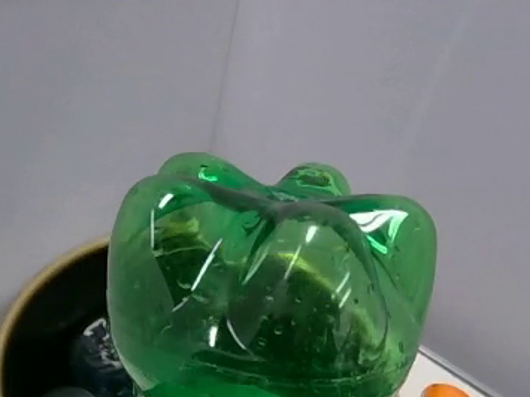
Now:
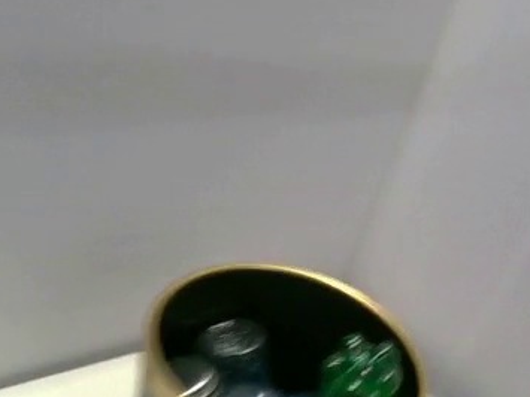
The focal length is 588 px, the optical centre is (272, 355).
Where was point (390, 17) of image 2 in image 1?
out of view
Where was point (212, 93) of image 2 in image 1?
out of view
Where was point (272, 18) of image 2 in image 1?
out of view
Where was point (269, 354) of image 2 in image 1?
hidden
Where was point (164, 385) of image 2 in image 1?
out of view
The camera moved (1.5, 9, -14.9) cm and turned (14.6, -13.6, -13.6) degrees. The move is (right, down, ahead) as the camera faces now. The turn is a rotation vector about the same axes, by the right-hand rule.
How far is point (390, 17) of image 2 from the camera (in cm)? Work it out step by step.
Match in image 1: out of view, so can't triangulate
Depth ≈ 70.2 cm
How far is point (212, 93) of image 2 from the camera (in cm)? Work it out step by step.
Match in image 1: out of view, so can't triangulate
Depth ≈ 62.6 cm
